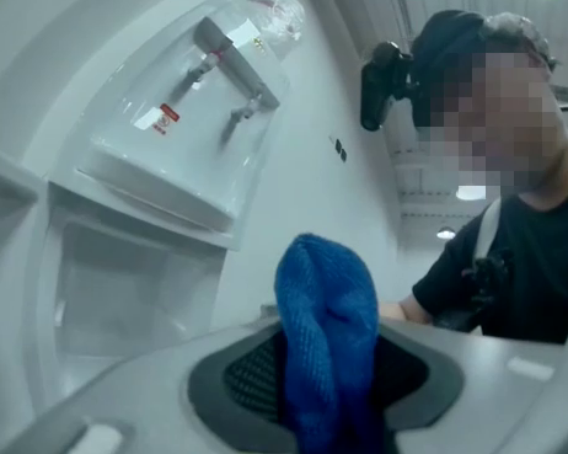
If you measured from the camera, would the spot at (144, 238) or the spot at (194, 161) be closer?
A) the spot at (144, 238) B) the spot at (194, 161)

A)

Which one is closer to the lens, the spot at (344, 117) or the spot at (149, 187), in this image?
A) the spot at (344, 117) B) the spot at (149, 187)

B)

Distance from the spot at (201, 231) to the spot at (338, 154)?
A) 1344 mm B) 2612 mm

A)

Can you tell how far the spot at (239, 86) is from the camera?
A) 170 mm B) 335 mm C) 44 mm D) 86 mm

B)

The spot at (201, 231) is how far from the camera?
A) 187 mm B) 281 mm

B)

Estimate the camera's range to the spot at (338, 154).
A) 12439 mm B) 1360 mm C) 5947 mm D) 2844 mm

B)

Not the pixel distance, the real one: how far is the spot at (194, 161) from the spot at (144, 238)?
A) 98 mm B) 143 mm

B)

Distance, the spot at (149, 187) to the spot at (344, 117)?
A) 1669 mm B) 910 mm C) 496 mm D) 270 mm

A)

